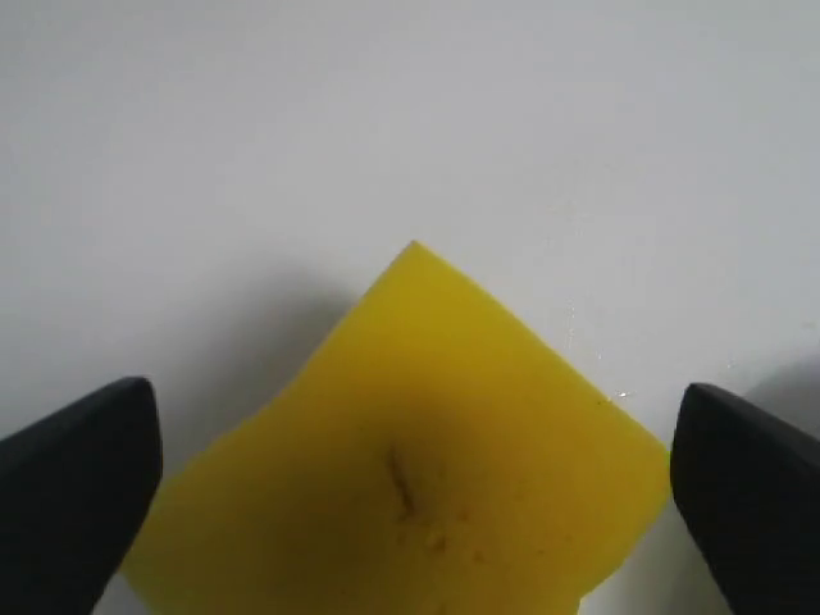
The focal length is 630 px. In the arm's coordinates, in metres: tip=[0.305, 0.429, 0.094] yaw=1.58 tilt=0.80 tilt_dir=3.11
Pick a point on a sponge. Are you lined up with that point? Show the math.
Sponge: at (423, 423)
Where the gripper would land if lowered straight down: (403, 487)
Gap right in the picture ≈ 0.005 m
Gap up in the picture ≈ 0.016 m
Picture right, in the arm's axes = (cos(yaw), sin(yaw)) = (cos(1.58), sin(1.58)) = (-0.009, 1.000)
Picture up, in the arm's axes = (-sin(yaw), cos(yaw)) = (-1.000, -0.009)
Move = gap right × picture right + gap up × picture up = 0.005 × (-0.009, 1.000) + 0.016 × (-1.000, -0.009) = (-0.016, 0.005) m
New position = tip + move = (0.305, 0.429) + (-0.016, 0.005) = (0.289, 0.434) m
Distance to move = √((-0.016)² + 0.005²) = 0.017 m
Lined up (within 0.02 m)? 0.017 < 0.02, so yes
